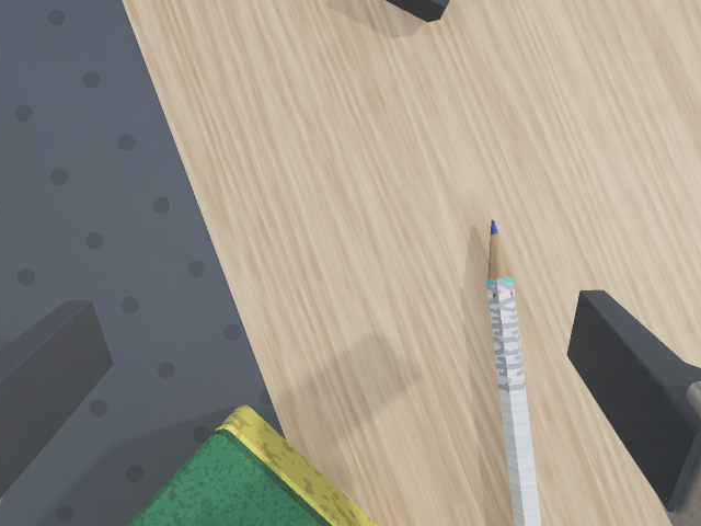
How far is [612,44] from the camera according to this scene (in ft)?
0.433

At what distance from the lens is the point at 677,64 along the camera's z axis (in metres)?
0.131

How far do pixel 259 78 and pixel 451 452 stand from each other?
0.122m

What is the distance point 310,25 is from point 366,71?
0.021 meters

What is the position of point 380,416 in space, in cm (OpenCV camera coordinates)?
(0.9, 4.4, 12.6)

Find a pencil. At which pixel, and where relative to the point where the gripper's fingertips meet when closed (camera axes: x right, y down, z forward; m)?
[512, 387], offset (0.047, 0.020, 0.021)

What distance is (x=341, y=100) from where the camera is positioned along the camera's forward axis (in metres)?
0.131

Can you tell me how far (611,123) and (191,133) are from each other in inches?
4.94

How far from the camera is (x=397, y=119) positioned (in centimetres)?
13.1

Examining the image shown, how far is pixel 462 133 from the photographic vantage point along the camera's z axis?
131mm

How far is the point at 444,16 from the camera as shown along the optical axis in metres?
0.132

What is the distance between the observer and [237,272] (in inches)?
5.07

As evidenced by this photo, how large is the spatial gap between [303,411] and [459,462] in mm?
47

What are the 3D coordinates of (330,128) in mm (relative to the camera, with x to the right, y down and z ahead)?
(-6, -39, 131)

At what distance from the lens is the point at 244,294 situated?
0.422 feet
